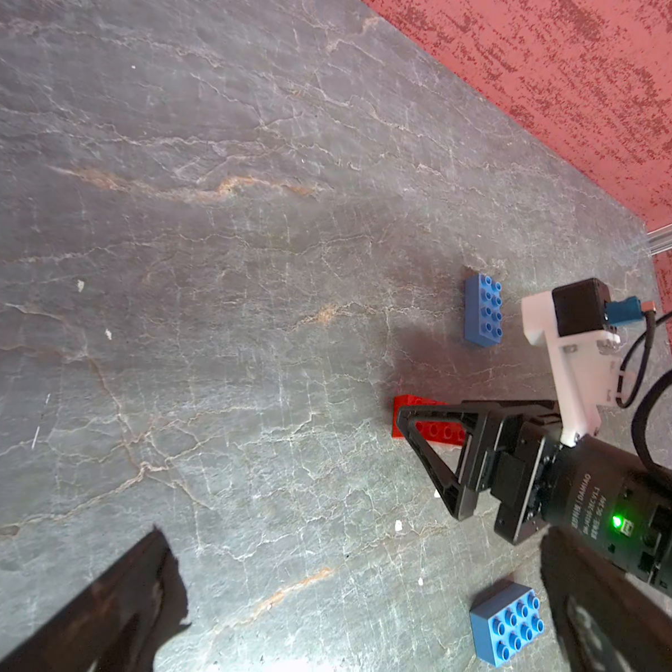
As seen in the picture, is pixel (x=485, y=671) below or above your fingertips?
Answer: In the picture, pixel (x=485, y=671) is below the fingertips.
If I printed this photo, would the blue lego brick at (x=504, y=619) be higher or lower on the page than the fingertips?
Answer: In the photo, the blue lego brick at (x=504, y=619) appears lower than the fingertips.
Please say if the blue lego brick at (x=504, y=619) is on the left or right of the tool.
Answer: Aligning the TCP with the blue lego brick at (x=504, y=619) requires a shift to the right.
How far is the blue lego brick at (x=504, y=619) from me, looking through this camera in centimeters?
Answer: The distance between the camera and the blue lego brick at (x=504, y=619) comes out to 30.1 cm.
